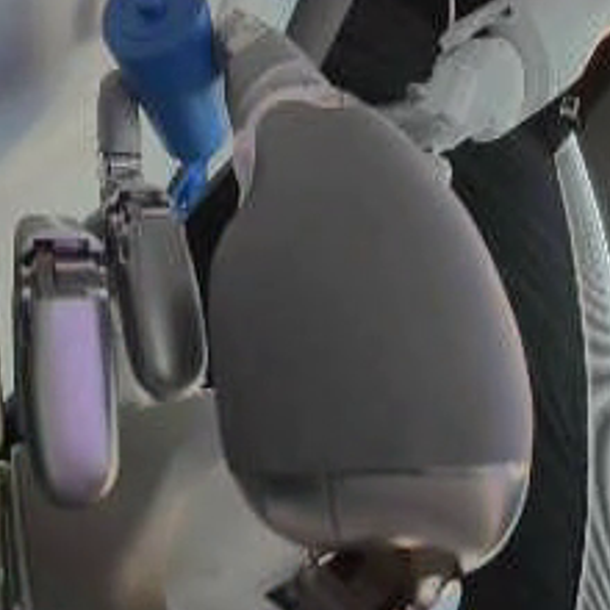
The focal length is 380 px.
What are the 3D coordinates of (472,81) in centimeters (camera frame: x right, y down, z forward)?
(18.8, -17.3, 35.5)

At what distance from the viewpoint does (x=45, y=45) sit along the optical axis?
96 mm

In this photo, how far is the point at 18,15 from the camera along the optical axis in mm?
77

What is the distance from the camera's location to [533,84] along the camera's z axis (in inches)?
14.31

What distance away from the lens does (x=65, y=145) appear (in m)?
0.144

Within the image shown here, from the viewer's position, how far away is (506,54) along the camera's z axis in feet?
1.138

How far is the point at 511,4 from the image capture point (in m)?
0.346

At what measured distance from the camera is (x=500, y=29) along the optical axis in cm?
35.5

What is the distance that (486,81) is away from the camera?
355mm

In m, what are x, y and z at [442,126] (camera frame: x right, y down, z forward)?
(0.153, -0.142, 0.375)

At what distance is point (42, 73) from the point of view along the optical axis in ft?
0.340
